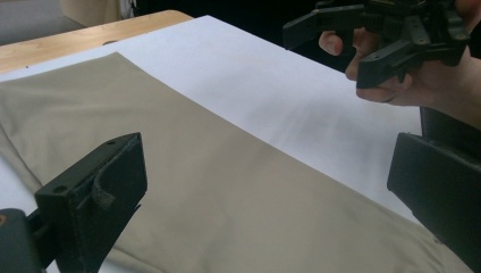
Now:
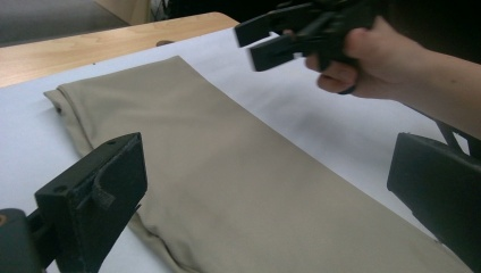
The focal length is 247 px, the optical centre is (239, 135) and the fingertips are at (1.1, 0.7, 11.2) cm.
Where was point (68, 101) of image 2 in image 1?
out of view
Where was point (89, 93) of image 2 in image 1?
[12, 94]
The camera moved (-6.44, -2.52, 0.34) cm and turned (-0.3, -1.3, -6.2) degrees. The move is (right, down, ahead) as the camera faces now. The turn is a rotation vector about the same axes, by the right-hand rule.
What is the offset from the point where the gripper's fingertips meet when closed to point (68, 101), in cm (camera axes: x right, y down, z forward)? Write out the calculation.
Same point in image 1: out of view, so can't triangulate
Depth by eye: about 23.0 cm
Right of the camera: about -16.1 cm
Down from the camera: about -3.2 cm
From the fingertips = (right, down, depth) - fingertips = (-16.1, -3.2, 23.0) - (1.1, 0.7, 11.2) = (-17.2, -3.9, 11.8) cm
Between the fingers? no
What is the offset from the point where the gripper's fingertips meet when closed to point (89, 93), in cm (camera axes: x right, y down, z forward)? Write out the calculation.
Same point in image 1: (12, 94)
Lens distortion: small
Corrected for the turn = (12, 94) rotated by (0.3, 1.3, 6.2) degrees = (28, 70)
Shift in x = 28 - 89 = -61 px
Pixels from centre = 28 - 239 = -211 px
Depth = (focal length * move right - pixels from centre * move ahead) / shift = (247 * (-6.44) - (-211) * 0.34) / (-61) = (-1590.68 - (-71.74)) / (-61) = -1518.94 / (-61) = 24.9 cm
Right of the camera: about -15.3 cm
Down from the camera: about -4.3 cm
From the fingertips = (right, down, depth) - fingertips = (-15.3, -4.3, 24.9) - (1.1, 0.7, 11.2) = (-16.4, -5.0, 13.7) cm
Between the fingers? no
